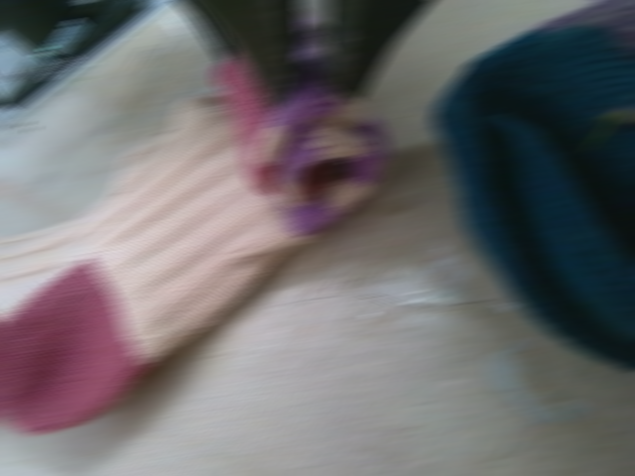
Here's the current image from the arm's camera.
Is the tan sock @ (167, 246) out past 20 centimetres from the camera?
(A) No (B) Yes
A
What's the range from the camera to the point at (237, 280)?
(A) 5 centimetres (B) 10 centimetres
B
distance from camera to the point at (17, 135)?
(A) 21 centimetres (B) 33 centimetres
B
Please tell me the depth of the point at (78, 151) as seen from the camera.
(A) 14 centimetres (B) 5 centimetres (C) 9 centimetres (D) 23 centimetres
D
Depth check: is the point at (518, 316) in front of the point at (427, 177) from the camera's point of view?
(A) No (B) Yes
B
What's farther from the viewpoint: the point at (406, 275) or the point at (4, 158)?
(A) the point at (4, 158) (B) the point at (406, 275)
A
